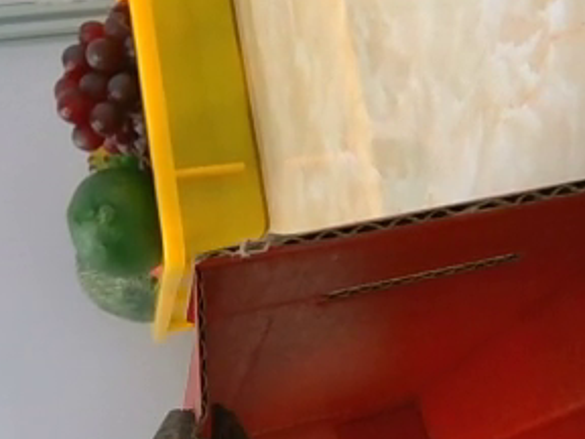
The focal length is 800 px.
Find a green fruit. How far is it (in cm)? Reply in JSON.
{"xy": [112, 214], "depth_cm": 44.3}
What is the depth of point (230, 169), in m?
0.451
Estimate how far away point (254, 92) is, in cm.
45.6
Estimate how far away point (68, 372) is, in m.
0.807
